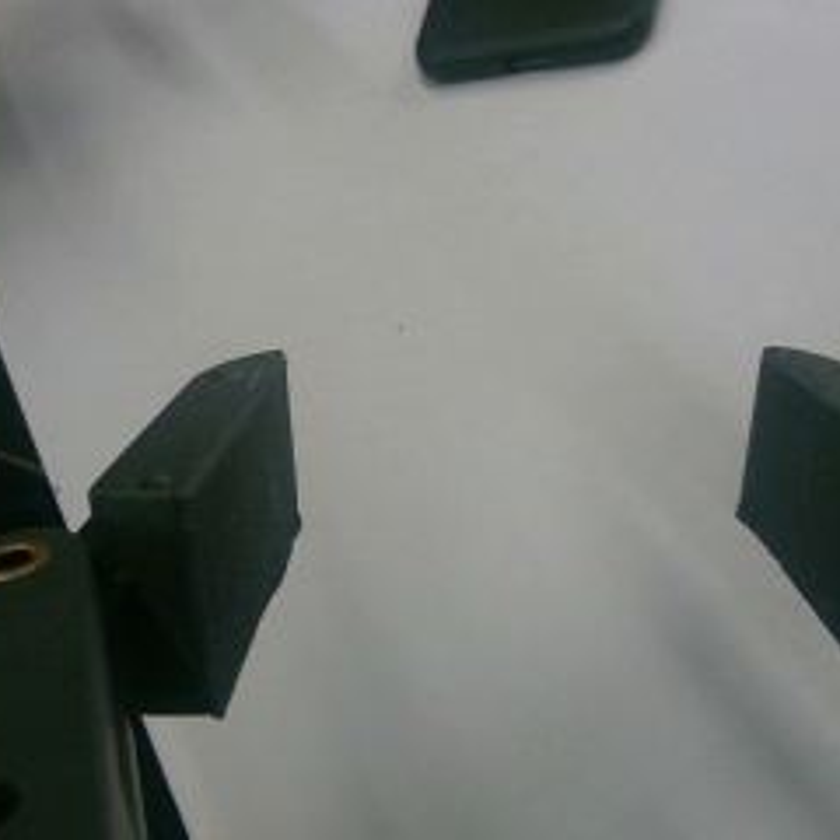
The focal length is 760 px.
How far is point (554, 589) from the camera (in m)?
0.166
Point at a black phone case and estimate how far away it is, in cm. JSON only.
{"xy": [488, 40], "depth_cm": 23.8}
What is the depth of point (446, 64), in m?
0.244
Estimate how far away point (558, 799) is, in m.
0.148
